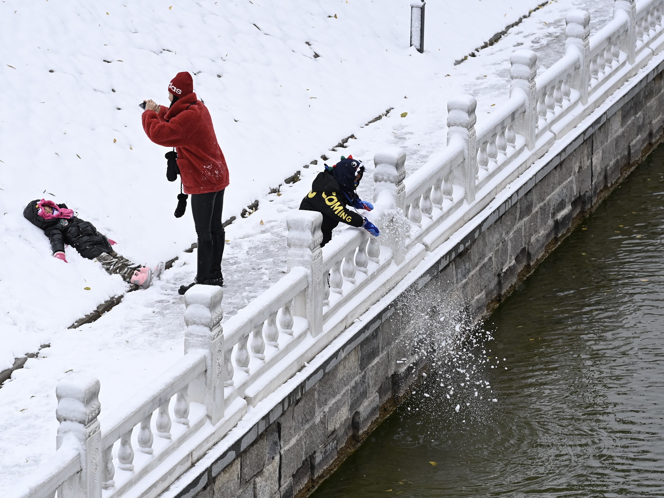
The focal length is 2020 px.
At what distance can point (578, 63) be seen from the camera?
23.5 m

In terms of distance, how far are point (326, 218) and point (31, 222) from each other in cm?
349

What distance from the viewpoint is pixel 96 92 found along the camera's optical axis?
74.9 ft

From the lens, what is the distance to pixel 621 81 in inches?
1015

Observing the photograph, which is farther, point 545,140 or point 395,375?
point 545,140

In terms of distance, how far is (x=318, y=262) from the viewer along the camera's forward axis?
15.1m

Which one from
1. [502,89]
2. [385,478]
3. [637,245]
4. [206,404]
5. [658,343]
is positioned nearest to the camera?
[206,404]

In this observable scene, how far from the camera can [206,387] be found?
13.2 meters

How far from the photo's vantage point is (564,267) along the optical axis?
74.7 ft

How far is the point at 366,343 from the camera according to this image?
1669 centimetres

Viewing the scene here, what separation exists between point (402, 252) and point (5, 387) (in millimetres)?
4040

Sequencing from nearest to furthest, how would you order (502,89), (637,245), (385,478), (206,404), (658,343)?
1. (206,404)
2. (385,478)
3. (658,343)
4. (637,245)
5. (502,89)

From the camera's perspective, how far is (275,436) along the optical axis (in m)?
14.6

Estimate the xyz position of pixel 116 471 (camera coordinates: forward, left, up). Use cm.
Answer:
(1188, 127, -131)

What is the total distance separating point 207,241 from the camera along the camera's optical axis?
16924mm

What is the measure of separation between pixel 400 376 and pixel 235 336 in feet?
15.3

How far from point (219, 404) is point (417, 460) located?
367 cm

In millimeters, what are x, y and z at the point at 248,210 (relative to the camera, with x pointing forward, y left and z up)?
(21423, 879, 407)

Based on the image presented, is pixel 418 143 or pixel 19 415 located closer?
pixel 19 415

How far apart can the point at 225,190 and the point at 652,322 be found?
4938 mm

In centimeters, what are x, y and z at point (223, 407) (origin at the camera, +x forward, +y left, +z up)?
(1344, 72, -105)

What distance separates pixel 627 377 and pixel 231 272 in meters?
3.75

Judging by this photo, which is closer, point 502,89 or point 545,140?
point 545,140
